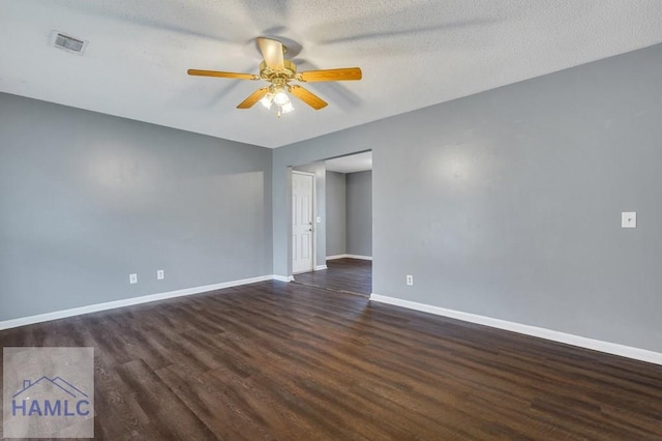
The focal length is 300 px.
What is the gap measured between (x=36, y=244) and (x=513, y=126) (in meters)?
5.37

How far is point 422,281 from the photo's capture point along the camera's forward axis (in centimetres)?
373

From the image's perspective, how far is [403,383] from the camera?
209 centimetres

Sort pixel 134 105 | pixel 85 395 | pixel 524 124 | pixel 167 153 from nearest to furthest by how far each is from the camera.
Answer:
pixel 85 395
pixel 524 124
pixel 134 105
pixel 167 153

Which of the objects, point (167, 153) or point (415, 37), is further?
point (167, 153)

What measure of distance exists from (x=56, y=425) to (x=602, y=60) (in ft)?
15.6

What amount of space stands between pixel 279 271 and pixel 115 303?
2.56 m

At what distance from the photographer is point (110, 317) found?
3.55 meters

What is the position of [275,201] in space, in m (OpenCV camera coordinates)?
(-1.07, -0.37, 5.73)

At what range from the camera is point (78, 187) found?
365cm

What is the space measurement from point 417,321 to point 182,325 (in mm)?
2613

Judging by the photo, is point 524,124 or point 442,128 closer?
point 524,124

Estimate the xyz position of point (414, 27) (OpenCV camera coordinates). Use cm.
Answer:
(60, -139, 214)

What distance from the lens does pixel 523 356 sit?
249 cm

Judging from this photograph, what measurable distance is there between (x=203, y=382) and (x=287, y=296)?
2363 mm

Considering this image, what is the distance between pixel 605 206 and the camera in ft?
8.44

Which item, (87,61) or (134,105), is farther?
(134,105)

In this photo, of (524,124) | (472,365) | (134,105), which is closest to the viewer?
(472,365)

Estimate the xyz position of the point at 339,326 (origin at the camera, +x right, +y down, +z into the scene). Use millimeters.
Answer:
(95, 1144, 3209)

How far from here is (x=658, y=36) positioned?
2238mm

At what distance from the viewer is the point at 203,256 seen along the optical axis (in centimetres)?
480

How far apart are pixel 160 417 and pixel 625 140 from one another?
398 centimetres

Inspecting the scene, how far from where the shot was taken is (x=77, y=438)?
1.60 m
